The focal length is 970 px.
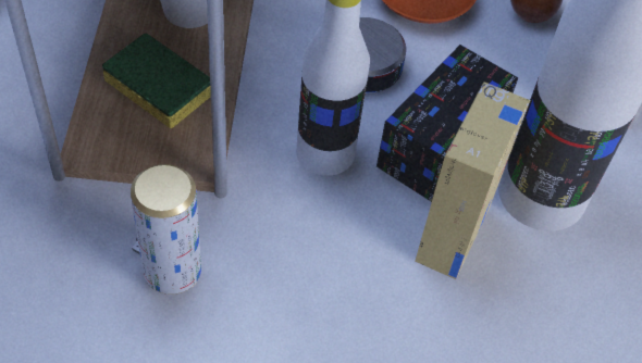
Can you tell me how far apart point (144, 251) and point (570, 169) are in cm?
38.1

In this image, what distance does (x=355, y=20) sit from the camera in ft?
2.689

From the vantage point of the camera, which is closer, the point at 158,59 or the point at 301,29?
the point at 158,59

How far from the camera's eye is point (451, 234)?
0.856 meters

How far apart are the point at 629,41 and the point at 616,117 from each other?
82mm

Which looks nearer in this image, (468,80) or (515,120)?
(515,120)

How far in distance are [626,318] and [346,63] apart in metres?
0.349

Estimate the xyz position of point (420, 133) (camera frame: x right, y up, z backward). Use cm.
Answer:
(9.3, 4.5, -91.2)

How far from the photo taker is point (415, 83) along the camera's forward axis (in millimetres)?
1047

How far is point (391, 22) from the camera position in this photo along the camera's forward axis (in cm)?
109.8

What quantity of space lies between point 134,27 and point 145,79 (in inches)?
3.97

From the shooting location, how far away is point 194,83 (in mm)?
972

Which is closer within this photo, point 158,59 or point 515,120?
point 515,120

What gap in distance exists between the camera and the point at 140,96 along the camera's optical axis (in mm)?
963

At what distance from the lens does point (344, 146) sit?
934 mm

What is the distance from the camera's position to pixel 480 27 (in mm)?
1102

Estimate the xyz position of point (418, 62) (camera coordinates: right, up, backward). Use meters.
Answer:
(0.106, 0.130, -1.065)
